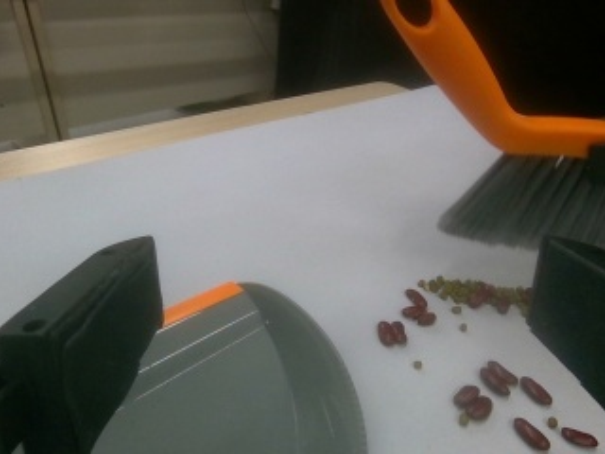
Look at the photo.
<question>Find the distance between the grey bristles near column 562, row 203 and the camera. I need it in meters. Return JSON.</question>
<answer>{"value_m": 0.244}</answer>
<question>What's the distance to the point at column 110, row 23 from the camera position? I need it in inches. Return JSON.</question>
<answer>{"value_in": 50.4}</answer>
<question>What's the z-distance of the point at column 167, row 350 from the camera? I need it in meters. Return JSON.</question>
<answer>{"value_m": 0.203}</answer>
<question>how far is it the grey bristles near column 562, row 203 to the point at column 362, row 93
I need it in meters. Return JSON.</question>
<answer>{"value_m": 0.472}</answer>
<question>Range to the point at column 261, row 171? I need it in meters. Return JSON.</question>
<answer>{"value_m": 0.377}</answer>
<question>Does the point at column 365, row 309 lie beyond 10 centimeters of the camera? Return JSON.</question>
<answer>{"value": true}</answer>
